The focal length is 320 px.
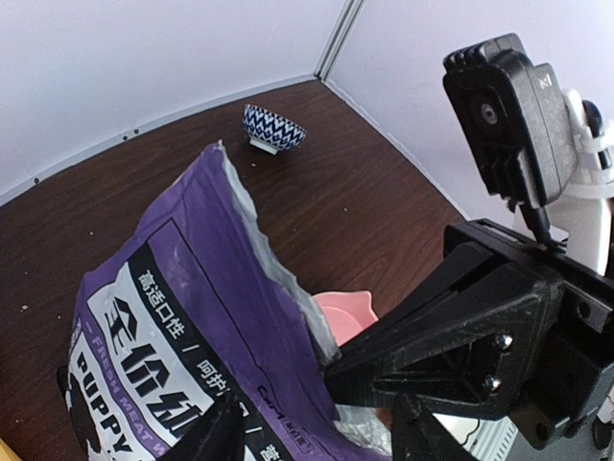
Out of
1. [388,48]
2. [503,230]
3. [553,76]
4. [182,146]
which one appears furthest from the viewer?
[388,48]

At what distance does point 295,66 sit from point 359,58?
0.16m

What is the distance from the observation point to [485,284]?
101 millimetres

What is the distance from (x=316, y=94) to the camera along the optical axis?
2.305 feet

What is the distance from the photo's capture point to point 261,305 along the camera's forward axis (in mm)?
116

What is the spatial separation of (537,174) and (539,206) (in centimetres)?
1.2

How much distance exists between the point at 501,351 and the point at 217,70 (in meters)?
0.62

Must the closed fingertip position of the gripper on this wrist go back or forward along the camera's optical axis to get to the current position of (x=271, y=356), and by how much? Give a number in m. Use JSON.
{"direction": "forward", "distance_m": 0.024}

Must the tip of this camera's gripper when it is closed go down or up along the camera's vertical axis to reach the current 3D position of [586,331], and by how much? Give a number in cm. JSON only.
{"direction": "up", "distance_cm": 2.1}

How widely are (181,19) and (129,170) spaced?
0.25 meters

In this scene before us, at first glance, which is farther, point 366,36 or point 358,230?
point 366,36

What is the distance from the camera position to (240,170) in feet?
1.68

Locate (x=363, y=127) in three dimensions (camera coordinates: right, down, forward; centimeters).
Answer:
(10.8, -25.6, 69.3)

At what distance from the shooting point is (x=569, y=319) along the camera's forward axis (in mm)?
89

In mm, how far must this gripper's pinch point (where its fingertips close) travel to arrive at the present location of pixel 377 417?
35

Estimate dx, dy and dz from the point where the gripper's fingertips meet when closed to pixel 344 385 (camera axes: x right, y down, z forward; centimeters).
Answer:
(0.9, -0.3, 1.0)

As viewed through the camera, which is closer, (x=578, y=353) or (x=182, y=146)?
(x=578, y=353)

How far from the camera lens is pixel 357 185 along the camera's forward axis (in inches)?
23.09

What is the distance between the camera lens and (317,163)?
0.58 metres

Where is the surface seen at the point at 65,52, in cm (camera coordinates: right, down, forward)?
(-32.9, -24.8, 28.7)

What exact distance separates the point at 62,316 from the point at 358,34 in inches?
31.47

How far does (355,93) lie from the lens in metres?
0.76

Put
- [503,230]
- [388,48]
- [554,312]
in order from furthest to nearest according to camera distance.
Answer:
[388,48] > [503,230] > [554,312]

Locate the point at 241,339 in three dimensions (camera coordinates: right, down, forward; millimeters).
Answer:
(-30, 40, 124)

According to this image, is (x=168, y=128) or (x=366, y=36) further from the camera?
(x=366, y=36)

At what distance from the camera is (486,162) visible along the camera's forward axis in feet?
0.33

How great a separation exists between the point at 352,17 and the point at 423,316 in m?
0.76
